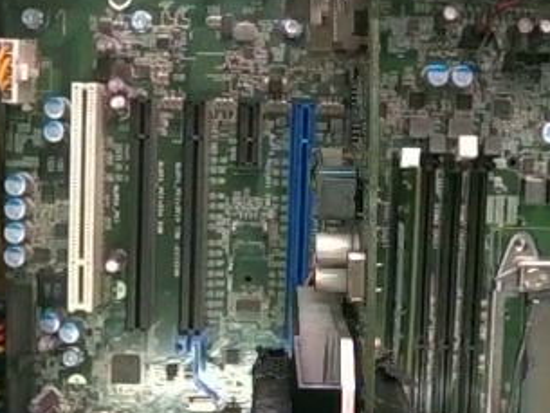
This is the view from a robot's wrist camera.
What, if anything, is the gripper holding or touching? It cannot be determined clearly.
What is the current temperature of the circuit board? The photo cannot show that.
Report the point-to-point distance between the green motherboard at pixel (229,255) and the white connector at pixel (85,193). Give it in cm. Roughly 5.9 cm in a straight line.
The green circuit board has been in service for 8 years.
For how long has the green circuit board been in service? 8 years
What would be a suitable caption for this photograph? Close view of a computer's internal circuitry
